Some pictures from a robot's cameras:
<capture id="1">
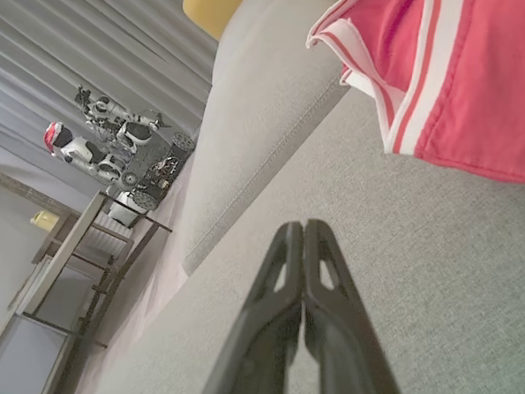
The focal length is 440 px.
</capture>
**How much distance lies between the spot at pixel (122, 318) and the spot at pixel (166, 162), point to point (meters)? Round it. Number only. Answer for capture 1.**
1.5

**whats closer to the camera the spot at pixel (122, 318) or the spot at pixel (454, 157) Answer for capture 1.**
spot at pixel (454, 157)

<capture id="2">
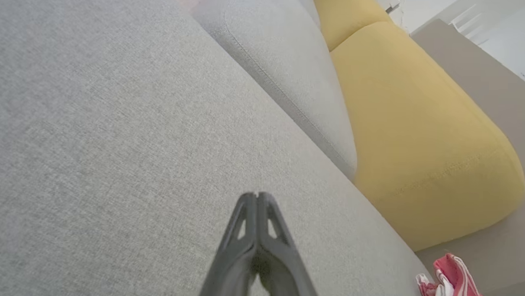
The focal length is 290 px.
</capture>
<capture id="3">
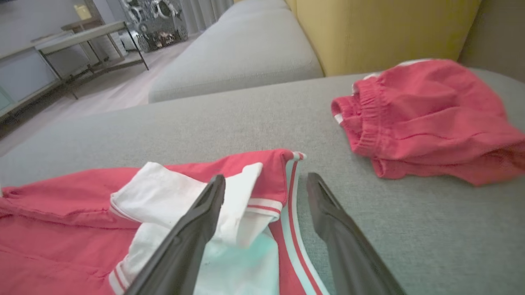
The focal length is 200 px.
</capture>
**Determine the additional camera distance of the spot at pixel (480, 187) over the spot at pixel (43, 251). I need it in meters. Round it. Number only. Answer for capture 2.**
0.6

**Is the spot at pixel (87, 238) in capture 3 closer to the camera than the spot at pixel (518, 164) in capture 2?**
yes

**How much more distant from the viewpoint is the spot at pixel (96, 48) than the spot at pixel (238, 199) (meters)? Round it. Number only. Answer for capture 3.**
2.2

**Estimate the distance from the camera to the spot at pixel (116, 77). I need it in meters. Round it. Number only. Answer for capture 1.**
3.9

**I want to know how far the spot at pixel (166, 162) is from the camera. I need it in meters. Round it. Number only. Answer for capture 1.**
3.6

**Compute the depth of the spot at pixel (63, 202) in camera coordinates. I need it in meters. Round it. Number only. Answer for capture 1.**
3.8

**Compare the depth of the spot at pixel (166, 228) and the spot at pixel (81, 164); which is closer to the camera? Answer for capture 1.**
spot at pixel (166, 228)

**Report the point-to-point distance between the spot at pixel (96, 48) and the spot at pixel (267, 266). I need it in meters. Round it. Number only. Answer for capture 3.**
3.3

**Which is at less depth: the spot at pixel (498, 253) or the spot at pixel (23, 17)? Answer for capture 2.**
spot at pixel (23, 17)

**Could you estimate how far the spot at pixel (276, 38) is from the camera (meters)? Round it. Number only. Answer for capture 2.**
0.7

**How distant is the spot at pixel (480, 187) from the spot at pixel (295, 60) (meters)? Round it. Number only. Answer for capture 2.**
0.6

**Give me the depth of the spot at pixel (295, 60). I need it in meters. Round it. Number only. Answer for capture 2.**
0.8

